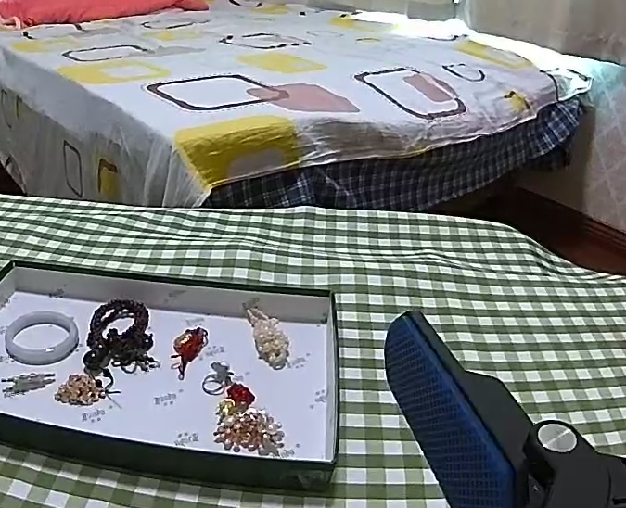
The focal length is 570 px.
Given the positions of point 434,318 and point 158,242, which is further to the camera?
point 158,242

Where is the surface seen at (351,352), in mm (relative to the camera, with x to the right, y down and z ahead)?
(38, 91, 526)

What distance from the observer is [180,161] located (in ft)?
2.63

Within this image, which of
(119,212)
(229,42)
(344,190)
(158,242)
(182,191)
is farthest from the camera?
(229,42)

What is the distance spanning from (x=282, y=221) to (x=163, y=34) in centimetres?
121.6

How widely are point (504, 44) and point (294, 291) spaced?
5.357 ft

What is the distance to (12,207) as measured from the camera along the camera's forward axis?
30.14 inches

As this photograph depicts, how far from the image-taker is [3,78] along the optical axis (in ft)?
4.74

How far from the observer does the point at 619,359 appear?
529mm

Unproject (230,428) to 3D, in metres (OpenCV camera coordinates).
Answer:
(-0.058, 0.136, 0.426)

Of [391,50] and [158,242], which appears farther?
[391,50]

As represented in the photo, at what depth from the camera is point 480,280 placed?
64.7 centimetres

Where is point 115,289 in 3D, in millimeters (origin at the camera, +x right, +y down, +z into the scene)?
(-192, 38, 540)

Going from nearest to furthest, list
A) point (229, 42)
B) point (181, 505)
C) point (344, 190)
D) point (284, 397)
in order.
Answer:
point (181, 505), point (284, 397), point (344, 190), point (229, 42)

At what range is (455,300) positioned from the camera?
23.97 inches

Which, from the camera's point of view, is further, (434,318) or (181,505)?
(434,318)

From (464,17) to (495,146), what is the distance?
0.77m

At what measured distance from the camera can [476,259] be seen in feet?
2.39

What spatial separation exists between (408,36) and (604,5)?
0.69 m

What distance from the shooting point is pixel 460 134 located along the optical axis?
1252 mm

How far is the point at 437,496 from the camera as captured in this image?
1.266 ft

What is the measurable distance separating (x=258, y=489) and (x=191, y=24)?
1.86m

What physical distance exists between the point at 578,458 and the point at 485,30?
1.99 m
